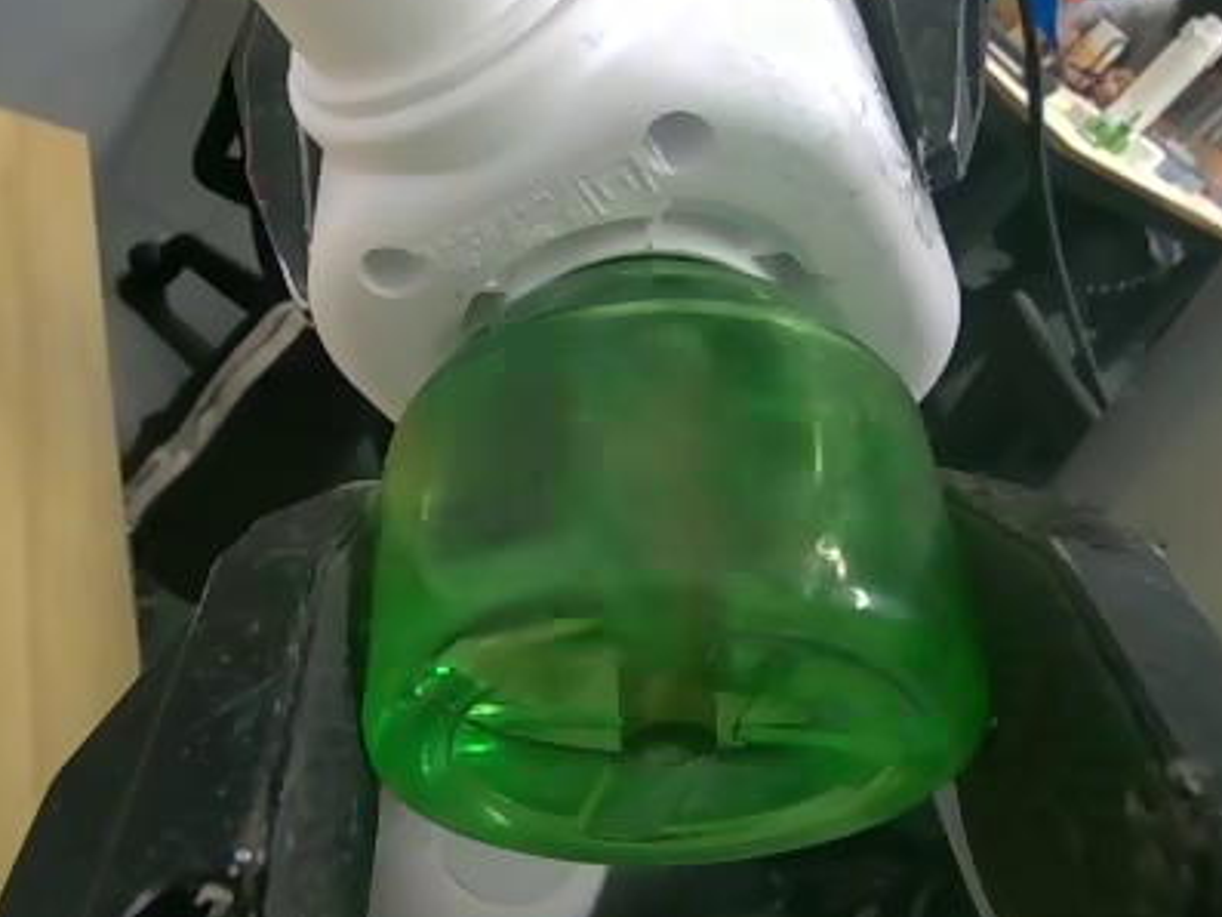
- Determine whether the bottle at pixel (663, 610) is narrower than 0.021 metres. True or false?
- False.
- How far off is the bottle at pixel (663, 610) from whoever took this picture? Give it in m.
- Looks like 0.073 metres.
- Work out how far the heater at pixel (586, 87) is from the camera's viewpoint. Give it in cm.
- 8.6 centimetres or so.
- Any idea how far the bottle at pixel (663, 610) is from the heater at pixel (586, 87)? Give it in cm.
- I'd say 3.7 centimetres.
